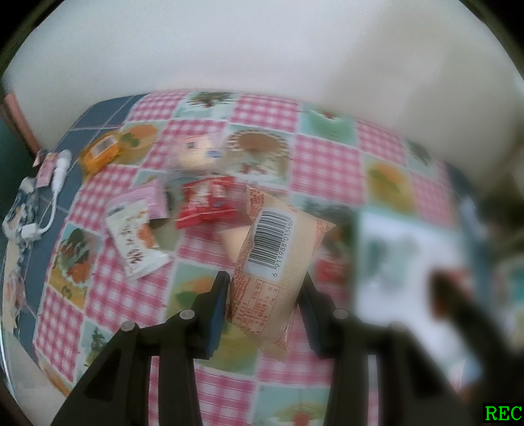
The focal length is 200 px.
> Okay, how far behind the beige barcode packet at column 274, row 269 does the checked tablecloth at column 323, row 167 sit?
Approximately 204 mm.
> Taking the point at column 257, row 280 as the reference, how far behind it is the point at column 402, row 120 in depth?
Approximately 245 mm.
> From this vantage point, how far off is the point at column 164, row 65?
Approximately 329 mm.
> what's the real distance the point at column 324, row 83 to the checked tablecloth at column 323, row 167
Approximately 209 mm.
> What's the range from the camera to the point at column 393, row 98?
Approximately 300 mm.
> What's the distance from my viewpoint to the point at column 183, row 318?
Approximately 73 mm.
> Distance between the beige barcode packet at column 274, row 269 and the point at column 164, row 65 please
Approximately 524 mm.
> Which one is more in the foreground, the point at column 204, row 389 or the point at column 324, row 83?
The point at column 204, row 389.
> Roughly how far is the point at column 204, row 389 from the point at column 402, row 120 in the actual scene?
Approximately 603 mm.
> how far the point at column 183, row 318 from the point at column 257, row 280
Approximately 37 mm.
